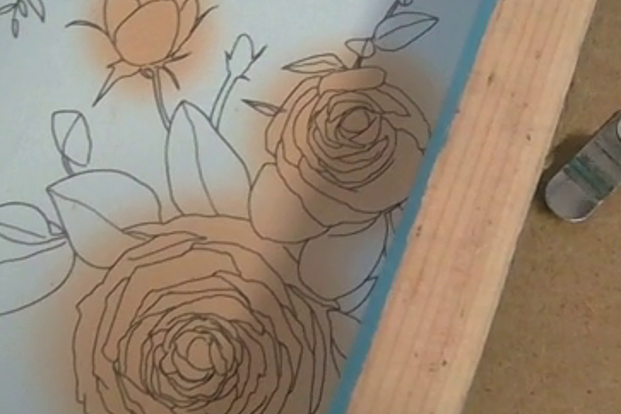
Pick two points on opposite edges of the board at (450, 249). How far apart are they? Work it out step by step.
True size ≈ 1.4 cm
Edges: (410, 236), (507, 269)
Size in the image = sqrt((507 - 410)^2 + (269 - 236)^2) = 102 px
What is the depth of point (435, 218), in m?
0.100
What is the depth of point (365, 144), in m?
0.122
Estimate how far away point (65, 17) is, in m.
0.123
